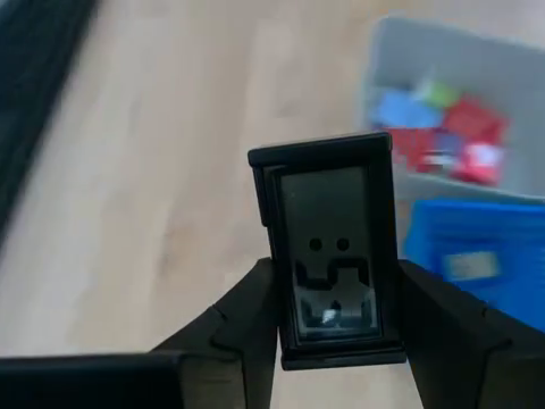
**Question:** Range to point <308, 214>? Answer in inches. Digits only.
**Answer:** 3.8

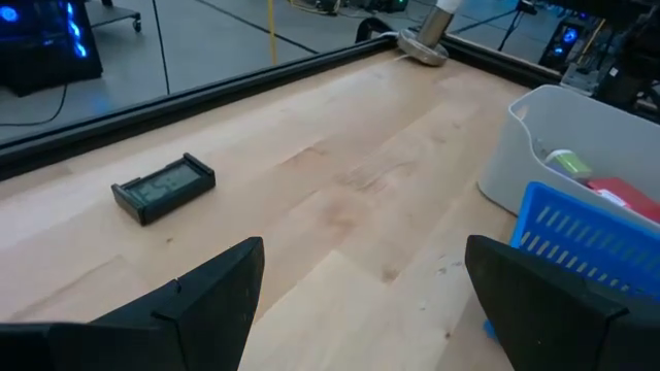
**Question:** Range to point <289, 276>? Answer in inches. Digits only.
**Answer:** 8.5

